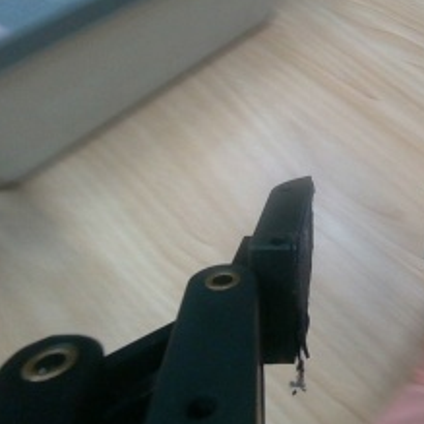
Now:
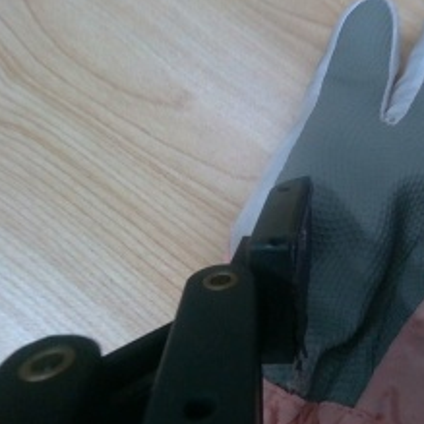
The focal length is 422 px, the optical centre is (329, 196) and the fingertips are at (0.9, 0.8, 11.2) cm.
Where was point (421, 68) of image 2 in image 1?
out of view
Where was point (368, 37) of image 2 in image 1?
out of view
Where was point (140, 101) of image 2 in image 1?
[373, 212]
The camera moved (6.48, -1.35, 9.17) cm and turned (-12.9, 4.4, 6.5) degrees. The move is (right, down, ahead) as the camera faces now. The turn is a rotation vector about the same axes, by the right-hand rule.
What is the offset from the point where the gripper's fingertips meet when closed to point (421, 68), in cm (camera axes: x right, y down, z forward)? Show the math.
Same point in image 1: out of view, so can't triangulate
Depth: about 12.1 cm
Right of the camera = (x - centre x) * depth / focal length = (421 - 329) * 12.1 / 422 = 2.6 cm
Down from the camera = (y - centre y) * depth / focal length = (68 - 196) * 12.1 / 422 = -3.7 cm
From the fingertips = (right, down, depth) - fingertips = (2.6, -3.7, 12.1) - (0.9, 0.8, 11.2) = (1.7, -4.5, 0.9) cm
Between the fingers? no
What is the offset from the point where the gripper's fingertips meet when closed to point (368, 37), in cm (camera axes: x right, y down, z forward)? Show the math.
Same point in image 1: out of view, so can't triangulate
Depth: about 11.9 cm
Right of the camera = (x - centre x) * depth / focal length = (368 - 329) * 11.9 / 422 = 1.1 cm
Down from the camera = (y - centre y) * depth / focal length = (37 - 196) * 11.9 / 422 = -4.5 cm
From the fingertips = (right, down, depth) - fingertips = (1.1, -4.5, 11.9) - (0.9, 0.8, 11.2) = (0.2, -5.3, 0.7) cm
Between the fingers? no
